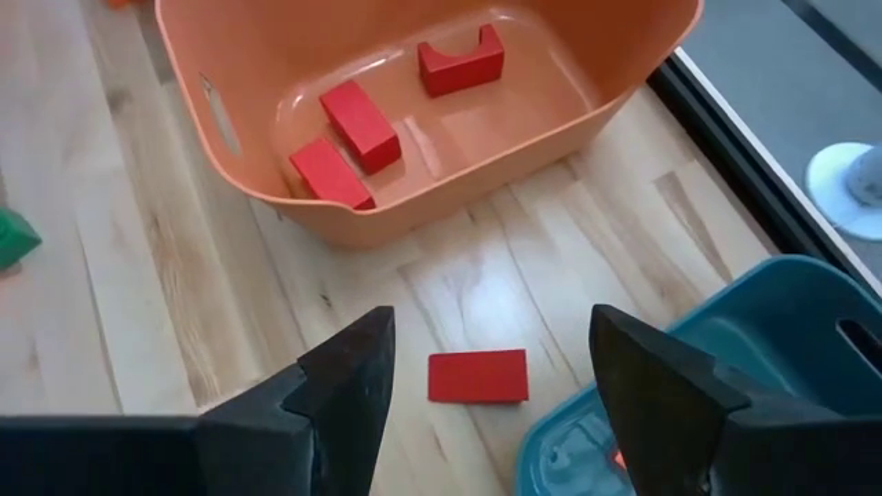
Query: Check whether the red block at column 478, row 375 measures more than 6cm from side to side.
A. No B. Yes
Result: A
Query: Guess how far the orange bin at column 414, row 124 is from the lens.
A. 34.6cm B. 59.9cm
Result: A
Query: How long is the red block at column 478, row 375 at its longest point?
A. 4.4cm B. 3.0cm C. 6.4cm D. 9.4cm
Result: C
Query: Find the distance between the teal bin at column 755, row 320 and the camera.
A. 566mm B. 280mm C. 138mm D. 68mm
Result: B
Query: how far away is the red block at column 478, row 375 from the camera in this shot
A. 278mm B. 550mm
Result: A
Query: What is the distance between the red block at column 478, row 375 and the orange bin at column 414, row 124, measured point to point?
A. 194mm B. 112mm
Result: A
